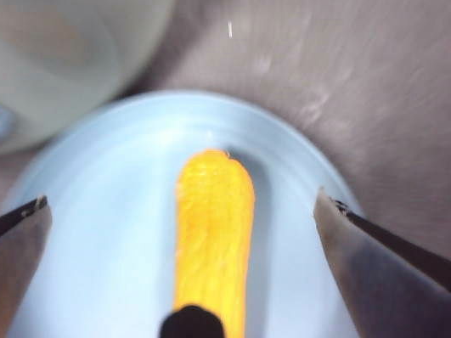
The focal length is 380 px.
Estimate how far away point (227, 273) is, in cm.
18.2
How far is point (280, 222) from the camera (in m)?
0.214
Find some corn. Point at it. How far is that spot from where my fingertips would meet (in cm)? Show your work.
Where the fingertips would meet: pixel (185, 206), depth ≈ 13.4 cm
Corn: pixel (213, 227), depth ≈ 18.6 cm
Ahead = object depth − fingertip depth = 18.6 − 13.4 = 5.2 cm
Right of the fingertips ≈ 1.4 cm
Down from the fingertips ≈ 2.0 cm
Distance = √(ahead² + right² + down²) = √(5.2² + 1.4² + 2.0²) = 5.7 cm
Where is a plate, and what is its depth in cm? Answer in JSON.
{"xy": [103, 211], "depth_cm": 23.5}
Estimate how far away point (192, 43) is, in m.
0.272
